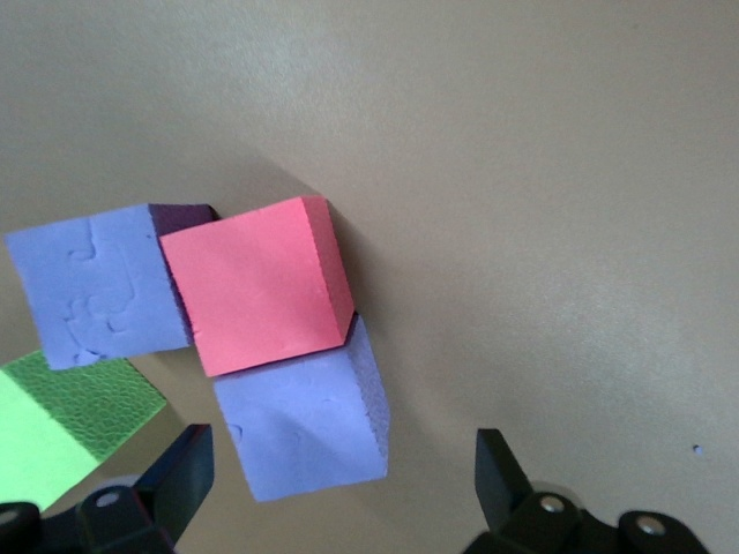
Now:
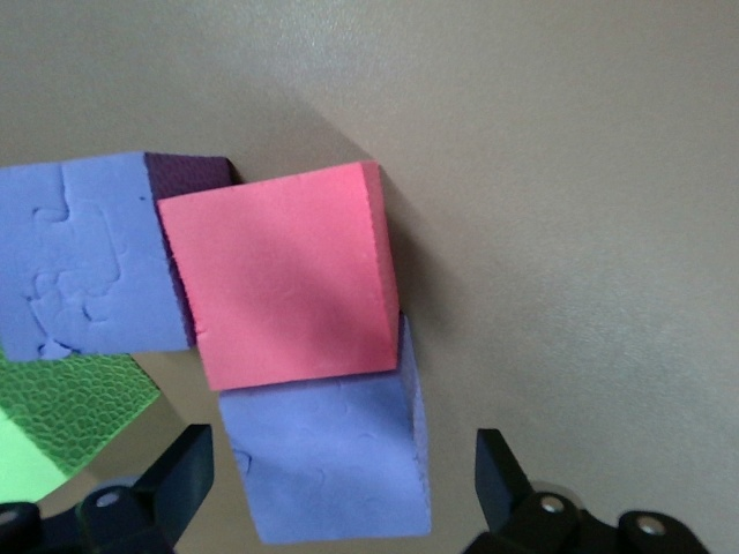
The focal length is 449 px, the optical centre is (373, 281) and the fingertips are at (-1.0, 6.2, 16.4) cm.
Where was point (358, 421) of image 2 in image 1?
[320, 389]
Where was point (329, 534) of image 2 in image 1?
[309, 487]
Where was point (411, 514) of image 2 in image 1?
[369, 461]
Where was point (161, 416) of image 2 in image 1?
[167, 421]
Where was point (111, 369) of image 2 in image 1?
[125, 383]
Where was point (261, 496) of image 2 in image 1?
[252, 461]
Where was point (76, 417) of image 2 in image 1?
[101, 418]
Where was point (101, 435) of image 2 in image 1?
[121, 432]
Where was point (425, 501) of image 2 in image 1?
[379, 449]
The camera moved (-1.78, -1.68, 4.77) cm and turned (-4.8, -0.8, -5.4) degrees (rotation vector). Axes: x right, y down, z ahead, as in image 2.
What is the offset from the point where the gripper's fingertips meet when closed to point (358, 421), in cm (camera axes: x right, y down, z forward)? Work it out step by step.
Same point in image 1: (320, 389)
Lens distortion: small
Corrected for the turn = (320, 389) rotated by (4.8, 0.8, 5.4) degrees = (319, 345)
Shift in y = 345 − 421 = -76 px
Pixels from centre = 345 − 281 = 64 px
Depth = (focal length × move down − pixels from centre × move ahead) / shift = (449 × (-1.68) − 64 × 4.77) / (-76) = (-754.32 − 305.28) / (-76) = -1059.6 / (-76) = 13.9 cm
Right of the camera = (x − centre x) × depth / focal length = (358 − 373) × 13.9 / 449 = -0.5 cm
Down from the camera = (y − centre y) × depth / focal length = (421 − 281) × 13.9 / 449 = 4.3 cm
From the fingertips = (right, down, depth) − fingertips = (-0.5, 4.3, 13.9) − (-1.0, 6.2, 16.4) = (0.5, -1.9, -2.5) cm
Would the fingertips close on that exact spot? no
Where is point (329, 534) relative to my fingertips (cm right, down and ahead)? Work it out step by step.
Same point in image 1: (309, 487)
Lens distortion: small
Corrected for the turn = (309, 487) rotated by (4.8, 0.8, 5.4) degrees = (301, 436)
Shift in y = 436 − 534 = -98 px
Pixels from centre = 436 − 281 = 155 px
Depth = (focal length × move down − pixels from centre × move ahead) / shift = (449 × (-1.68) − 155 × 4.77) / (-98) = (-754.32 − 739.35) / (-98) = -1493.67 / (-98) = 15.2 cm
Right of the camera = (x − centre x) × depth / focal length = (329 − 373) × 15.2 / 449 = -1.5 cm
Down from the camera = (y − centre y) × depth / focal length = (534 − 281) × 15.2 / 449 = 8.6 cm
From the fingertips = (right, down, depth) − fingertips = (-1.5, 8.6, 15.2) − (-1.0, 6.2, 16.4) = (-0.5, 2.4, -1.2) cm
Would the fingertips close on that exact spot? no
